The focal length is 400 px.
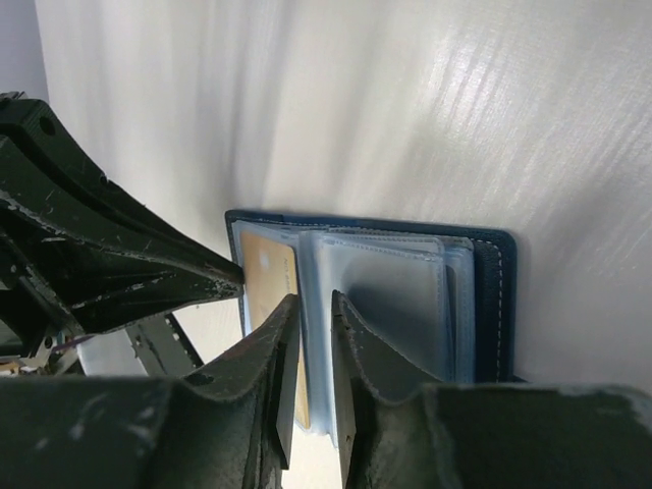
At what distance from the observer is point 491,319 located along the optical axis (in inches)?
4.47

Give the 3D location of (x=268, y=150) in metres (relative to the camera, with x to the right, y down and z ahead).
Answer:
(-0.026, -0.045, 0.183)

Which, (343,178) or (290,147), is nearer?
(343,178)

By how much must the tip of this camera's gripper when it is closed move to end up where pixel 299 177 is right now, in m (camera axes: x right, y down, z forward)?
(-0.008, -0.050, 0.021)

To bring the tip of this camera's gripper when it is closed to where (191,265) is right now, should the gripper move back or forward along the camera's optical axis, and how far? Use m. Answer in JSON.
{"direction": "forward", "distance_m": 0.040}

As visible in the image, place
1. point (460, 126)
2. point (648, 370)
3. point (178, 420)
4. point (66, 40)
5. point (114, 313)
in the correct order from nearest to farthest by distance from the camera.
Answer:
point (178, 420)
point (648, 370)
point (460, 126)
point (114, 313)
point (66, 40)

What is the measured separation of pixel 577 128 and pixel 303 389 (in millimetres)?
143

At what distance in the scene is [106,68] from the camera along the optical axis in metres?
0.34

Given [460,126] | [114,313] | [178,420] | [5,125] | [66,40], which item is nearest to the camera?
[178,420]

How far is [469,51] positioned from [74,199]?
152 mm

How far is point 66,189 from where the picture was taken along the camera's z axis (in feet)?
0.54

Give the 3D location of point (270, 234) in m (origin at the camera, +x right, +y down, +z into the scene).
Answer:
(-0.025, -0.006, 0.179)

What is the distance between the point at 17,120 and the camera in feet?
0.48

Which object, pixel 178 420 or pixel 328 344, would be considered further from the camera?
pixel 328 344

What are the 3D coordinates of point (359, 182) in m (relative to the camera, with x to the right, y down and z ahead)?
(0.012, -0.023, 0.144)

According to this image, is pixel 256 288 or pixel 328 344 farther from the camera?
pixel 256 288

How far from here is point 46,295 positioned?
0.17m

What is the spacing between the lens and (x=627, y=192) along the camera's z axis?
3.34 inches

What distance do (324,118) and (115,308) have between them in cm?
14.0

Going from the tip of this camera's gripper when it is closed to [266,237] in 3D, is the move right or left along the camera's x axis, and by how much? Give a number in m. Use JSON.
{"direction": "left", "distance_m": 0.023}

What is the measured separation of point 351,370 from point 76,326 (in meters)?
0.16

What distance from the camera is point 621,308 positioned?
0.295 ft

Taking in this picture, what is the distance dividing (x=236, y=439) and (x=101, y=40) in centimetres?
39.2

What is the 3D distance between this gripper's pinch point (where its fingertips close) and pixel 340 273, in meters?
0.01

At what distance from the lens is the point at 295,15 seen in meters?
0.15

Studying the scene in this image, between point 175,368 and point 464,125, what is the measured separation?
333 millimetres

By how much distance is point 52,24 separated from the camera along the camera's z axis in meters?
0.46
